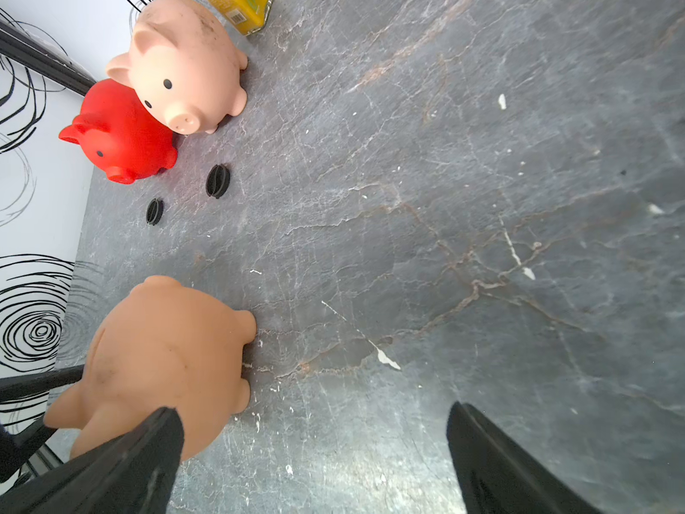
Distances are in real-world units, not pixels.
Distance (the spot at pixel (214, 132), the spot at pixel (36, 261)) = 56.2 centimeters
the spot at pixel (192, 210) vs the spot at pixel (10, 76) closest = the spot at pixel (192, 210)
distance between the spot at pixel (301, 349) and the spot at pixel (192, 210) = 22.5 centimeters
